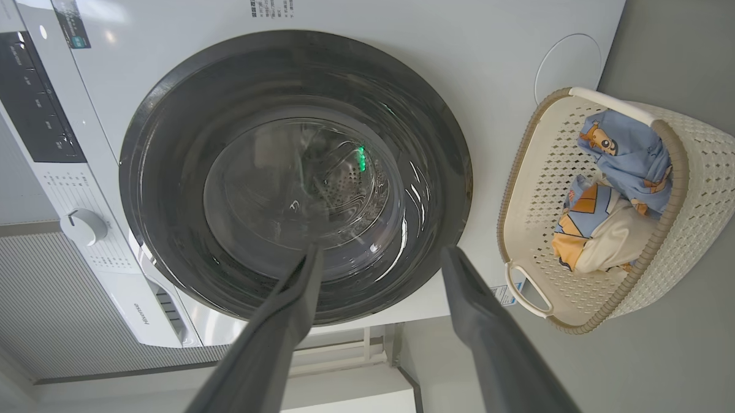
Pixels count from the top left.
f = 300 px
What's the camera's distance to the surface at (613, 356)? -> 44.7 cm
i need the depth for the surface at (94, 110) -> 34.9 cm
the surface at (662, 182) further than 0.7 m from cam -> No
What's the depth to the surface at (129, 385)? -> 166.8 cm
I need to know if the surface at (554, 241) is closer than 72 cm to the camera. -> Yes
